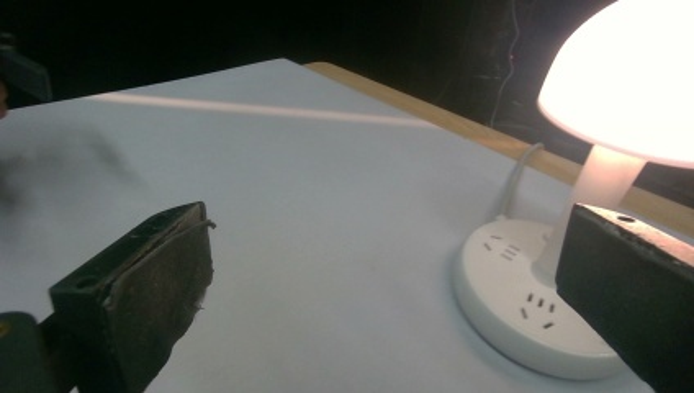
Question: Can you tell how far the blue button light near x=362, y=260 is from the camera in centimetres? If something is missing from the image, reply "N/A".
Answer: N/A

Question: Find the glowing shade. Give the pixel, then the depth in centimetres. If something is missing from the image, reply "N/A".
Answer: x=629, y=81, 14.3 cm

